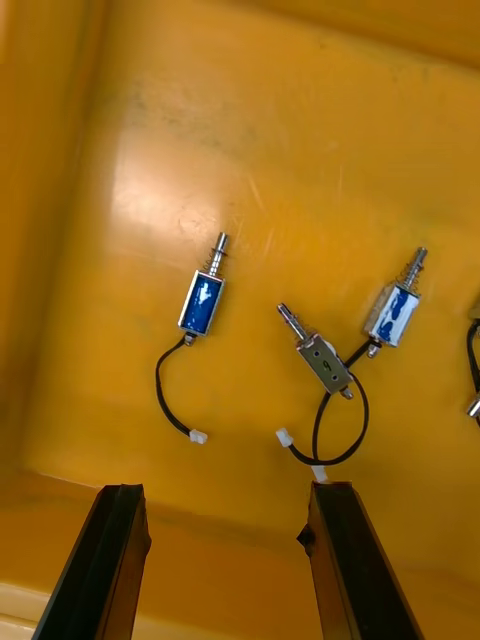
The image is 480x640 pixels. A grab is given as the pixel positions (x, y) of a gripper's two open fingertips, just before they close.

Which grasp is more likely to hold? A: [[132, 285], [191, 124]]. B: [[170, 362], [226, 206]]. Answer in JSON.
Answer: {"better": "B", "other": "misses"}

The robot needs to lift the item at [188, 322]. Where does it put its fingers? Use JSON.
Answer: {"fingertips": [[172, 276], [242, 302]]}

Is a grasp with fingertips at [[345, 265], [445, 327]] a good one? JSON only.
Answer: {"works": true}

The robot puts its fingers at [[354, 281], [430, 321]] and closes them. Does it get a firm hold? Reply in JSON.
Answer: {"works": true}

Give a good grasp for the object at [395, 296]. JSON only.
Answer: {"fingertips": [[362, 283], [423, 318]]}

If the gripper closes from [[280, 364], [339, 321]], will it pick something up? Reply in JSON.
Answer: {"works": true}

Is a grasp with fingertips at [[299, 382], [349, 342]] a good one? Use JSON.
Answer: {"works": true}

